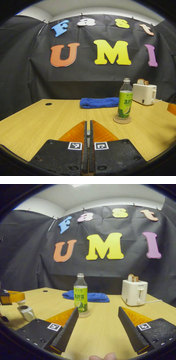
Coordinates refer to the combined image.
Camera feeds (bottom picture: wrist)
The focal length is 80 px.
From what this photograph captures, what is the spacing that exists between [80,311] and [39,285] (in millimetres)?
975

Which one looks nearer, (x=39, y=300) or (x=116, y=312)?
(x=116, y=312)

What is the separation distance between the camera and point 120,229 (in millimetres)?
649

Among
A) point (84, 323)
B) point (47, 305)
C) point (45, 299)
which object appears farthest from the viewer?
point (45, 299)

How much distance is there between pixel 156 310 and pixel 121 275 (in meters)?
0.417

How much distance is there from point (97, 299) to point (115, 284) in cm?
23.0

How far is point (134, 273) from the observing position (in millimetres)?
558

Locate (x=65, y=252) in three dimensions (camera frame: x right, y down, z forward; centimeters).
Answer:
(-27.1, -26.9, 89.2)

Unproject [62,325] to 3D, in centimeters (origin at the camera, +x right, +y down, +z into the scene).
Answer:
(-3.7, 7.8, 7.6)

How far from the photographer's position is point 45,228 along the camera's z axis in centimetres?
112.2

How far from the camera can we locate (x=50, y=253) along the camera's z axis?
101.4 centimetres

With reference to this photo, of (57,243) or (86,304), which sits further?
(57,243)

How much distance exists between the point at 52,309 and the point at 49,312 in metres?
0.043

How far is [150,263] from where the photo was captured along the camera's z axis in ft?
1.586

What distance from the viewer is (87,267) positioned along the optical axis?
2.425 ft

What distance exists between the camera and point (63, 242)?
94.7 centimetres

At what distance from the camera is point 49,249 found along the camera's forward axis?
1.053 meters
